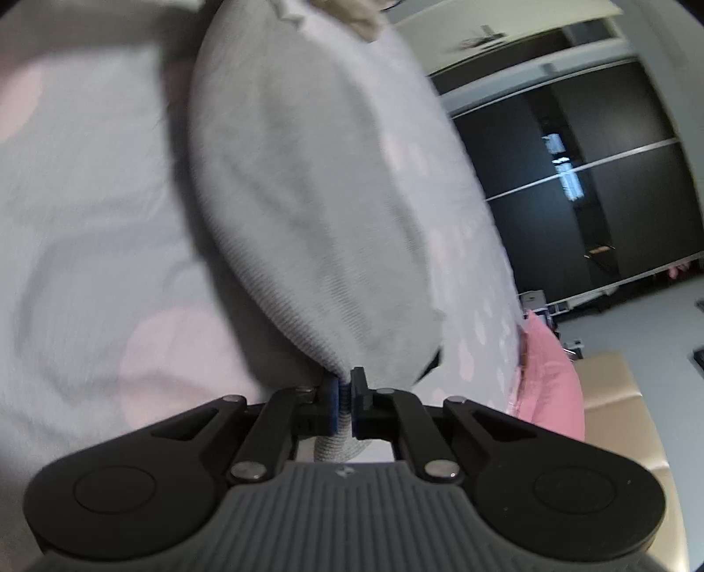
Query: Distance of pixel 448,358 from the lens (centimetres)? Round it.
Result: 40 centimetres.
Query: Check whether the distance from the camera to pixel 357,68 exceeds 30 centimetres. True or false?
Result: True.
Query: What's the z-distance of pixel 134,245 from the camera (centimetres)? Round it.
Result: 12 centimetres.
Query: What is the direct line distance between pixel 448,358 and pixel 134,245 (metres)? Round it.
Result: 0.37 metres.
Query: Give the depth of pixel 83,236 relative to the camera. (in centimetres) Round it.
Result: 10 centimetres.
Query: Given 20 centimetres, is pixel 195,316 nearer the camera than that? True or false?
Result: True.
